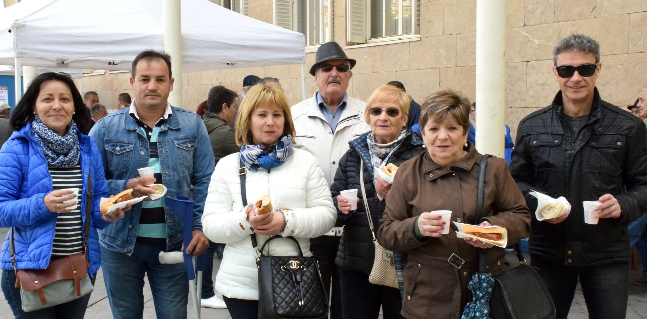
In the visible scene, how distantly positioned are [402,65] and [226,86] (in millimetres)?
4306

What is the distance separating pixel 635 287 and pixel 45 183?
5.51 m

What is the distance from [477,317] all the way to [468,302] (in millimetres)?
93

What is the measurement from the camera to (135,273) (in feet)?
10.6

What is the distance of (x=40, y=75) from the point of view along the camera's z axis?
310cm

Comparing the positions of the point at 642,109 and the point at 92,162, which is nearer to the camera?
the point at 92,162

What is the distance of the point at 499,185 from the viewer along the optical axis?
2.56 metres

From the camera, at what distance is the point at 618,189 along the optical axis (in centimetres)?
295

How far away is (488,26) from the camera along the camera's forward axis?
15.1 ft

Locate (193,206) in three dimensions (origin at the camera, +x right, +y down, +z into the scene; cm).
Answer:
(-76, 28, 313)

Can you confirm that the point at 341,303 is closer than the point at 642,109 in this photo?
Yes

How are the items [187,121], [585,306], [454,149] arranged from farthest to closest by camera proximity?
[585,306] → [187,121] → [454,149]

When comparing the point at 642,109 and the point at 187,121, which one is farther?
the point at 642,109

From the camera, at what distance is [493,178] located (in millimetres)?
2551

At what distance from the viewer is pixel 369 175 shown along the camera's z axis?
3.15 meters

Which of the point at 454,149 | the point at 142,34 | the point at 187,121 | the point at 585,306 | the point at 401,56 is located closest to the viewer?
the point at 454,149

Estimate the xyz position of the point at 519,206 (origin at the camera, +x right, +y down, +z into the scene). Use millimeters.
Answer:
(943, 227, 2574)

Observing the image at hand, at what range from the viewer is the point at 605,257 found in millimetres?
2898

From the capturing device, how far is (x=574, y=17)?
720 cm

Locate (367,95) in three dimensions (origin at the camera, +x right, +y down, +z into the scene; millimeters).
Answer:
(778, -1121, 9453)

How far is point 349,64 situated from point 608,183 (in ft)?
6.29

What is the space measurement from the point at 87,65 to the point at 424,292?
7590 millimetres

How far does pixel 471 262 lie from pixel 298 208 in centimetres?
94
